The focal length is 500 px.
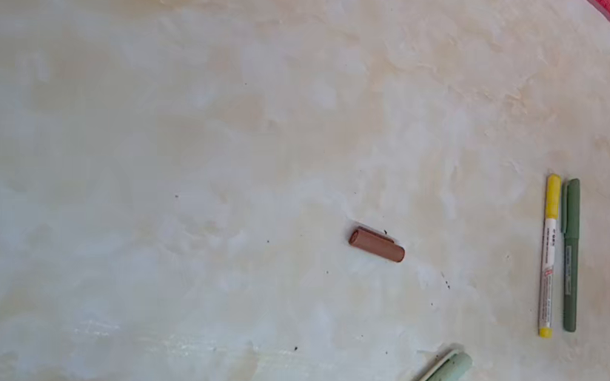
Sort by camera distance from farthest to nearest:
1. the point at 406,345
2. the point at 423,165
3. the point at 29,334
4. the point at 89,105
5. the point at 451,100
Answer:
the point at 451,100, the point at 423,165, the point at 406,345, the point at 89,105, the point at 29,334

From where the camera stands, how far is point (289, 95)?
1.099 ft

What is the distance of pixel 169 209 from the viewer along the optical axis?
0.293 m

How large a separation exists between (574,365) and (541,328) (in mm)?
59

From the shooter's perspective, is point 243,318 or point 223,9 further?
point 223,9

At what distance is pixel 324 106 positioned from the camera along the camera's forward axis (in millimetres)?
346

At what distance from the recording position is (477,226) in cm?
39.5

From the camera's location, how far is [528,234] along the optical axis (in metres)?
0.423

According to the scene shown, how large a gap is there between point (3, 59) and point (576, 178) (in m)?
0.451

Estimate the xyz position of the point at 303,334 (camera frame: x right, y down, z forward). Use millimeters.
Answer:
(2, 81, 315)

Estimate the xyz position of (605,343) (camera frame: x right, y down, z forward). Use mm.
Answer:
(299, 144, 452)

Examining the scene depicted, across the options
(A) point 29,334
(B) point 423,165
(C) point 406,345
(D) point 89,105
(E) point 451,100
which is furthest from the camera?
(E) point 451,100

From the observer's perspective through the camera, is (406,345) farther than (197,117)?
Yes

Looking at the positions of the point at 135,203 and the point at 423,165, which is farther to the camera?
the point at 423,165

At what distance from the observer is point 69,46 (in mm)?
283

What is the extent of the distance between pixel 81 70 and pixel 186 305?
12.7 centimetres

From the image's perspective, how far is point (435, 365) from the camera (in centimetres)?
35.1

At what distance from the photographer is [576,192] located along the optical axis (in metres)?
0.447

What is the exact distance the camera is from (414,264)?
0.360m

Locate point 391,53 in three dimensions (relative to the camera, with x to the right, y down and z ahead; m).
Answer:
(0.070, -0.101, 0.381)

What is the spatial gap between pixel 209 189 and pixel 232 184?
1.4cm

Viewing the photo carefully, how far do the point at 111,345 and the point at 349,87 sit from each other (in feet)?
0.674

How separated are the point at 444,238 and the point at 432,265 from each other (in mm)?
23
